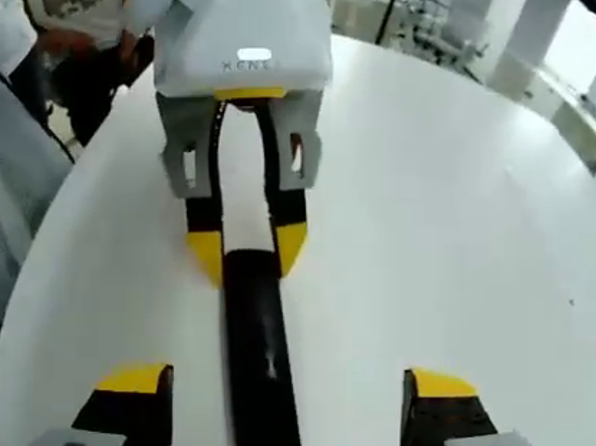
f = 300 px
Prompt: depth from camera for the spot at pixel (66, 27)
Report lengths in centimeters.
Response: Roughly 60.6 centimeters from the viewpoint.

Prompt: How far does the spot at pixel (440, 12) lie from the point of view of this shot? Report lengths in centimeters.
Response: Roughly 159.1 centimeters.

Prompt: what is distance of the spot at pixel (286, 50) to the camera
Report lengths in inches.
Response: 3.3 inches or so.

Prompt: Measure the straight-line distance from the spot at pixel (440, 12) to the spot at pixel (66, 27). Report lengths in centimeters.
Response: Close to 219.5 centimeters.

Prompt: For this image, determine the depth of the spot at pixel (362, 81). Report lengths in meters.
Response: 0.473 meters or so.

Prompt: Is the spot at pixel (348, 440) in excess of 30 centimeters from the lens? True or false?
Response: false

